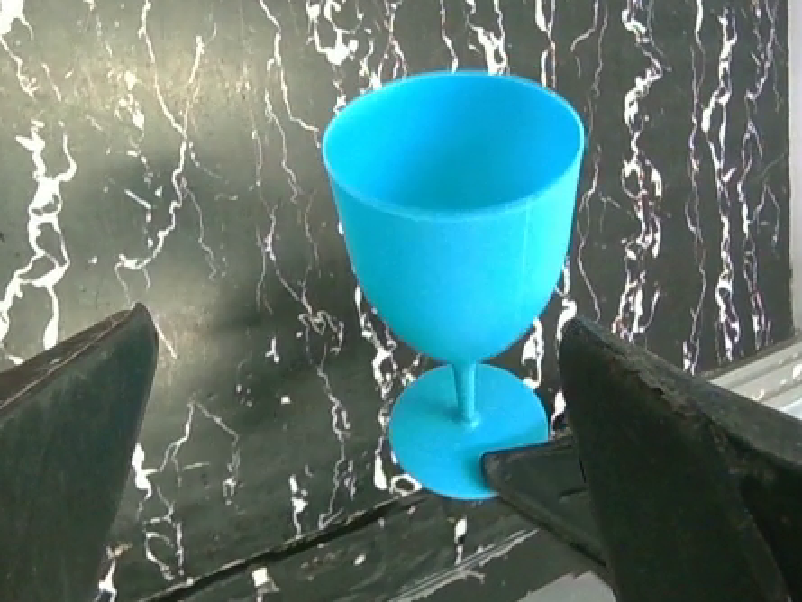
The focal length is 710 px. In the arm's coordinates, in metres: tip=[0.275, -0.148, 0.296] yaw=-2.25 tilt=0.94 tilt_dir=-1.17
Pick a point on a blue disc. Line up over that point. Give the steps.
Blue disc: pixel (437, 447)
Where the gripper would land: (87, 233)
Error right in the image ≈ 0.114 m
Error up in the image ≈ -0.090 m
Image right, in the arm's axes = (cos(yaw), sin(yaw)) = (cos(-2.25), sin(-2.25)) = (-0.628, -0.778)
Image up, in the arm's axes = (-sin(yaw), cos(yaw)) = (0.778, -0.628)
Move = error right * image right + error up * image up = 0.114 * (-0.628, -0.778) + (-0.090) * (0.778, -0.628) = (-0.142, -0.032) m
Goal = tip + move = (0.275, -0.148) + (-0.142, -0.032) = (0.133, -0.180) m
Distance to move = sqrt((-0.142)^2 + (-0.032)^2) = 0.146 m
Lined up already (within 0.02 m)? 0.146 >= 0.02, so no
